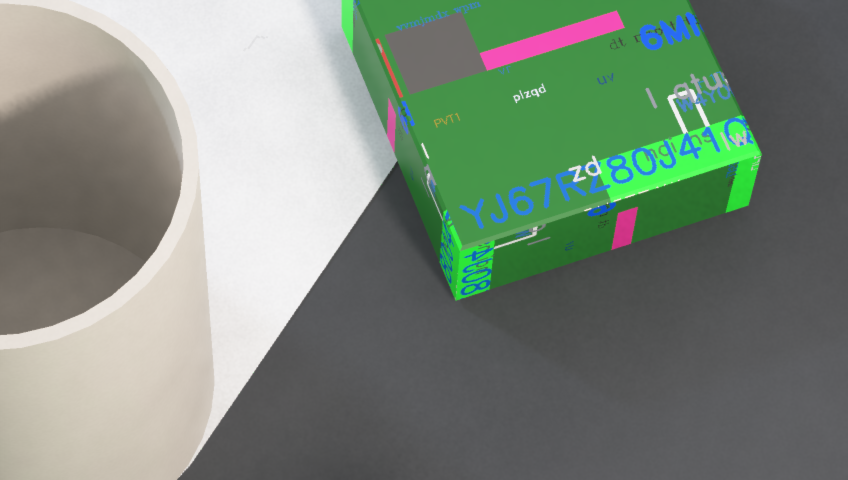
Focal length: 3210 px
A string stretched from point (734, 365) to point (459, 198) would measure 7.4 centimeters.
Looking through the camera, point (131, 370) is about 64.3 centimeters away.
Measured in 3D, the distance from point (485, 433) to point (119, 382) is 10.7 centimeters.
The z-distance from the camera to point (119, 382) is 64.4 centimeters.
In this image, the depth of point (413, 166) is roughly 73.1 centimeters.
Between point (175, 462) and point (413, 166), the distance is 8.8 centimeters.
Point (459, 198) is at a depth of 71.5 centimeters.
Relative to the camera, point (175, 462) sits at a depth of 70.3 centimeters.
